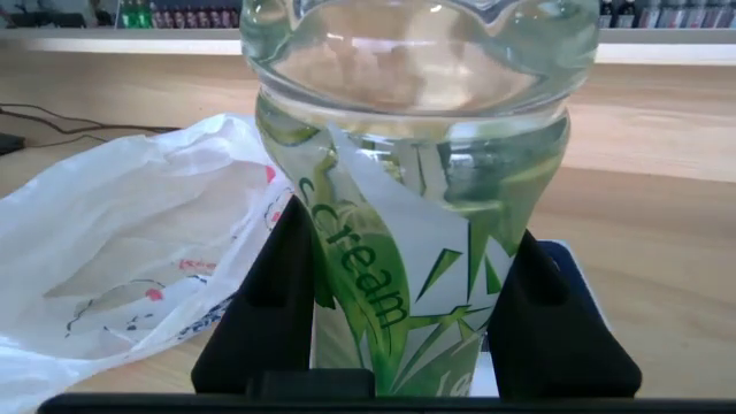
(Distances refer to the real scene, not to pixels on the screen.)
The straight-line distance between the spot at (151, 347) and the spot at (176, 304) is 38 millimeters.
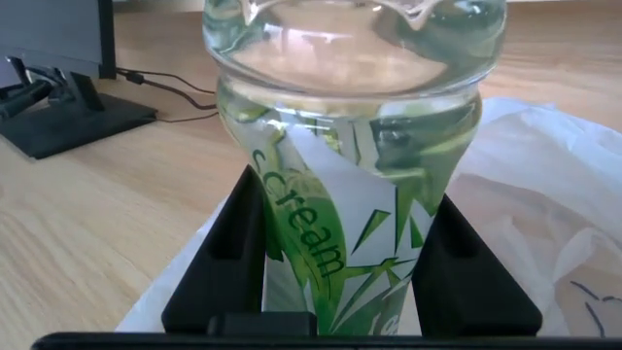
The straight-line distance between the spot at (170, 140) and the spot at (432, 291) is 432 millimeters.
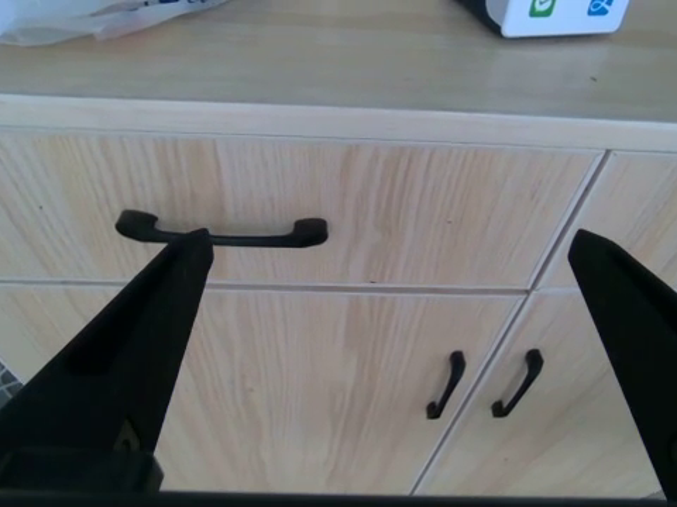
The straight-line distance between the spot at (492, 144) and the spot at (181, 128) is 177 millimeters.
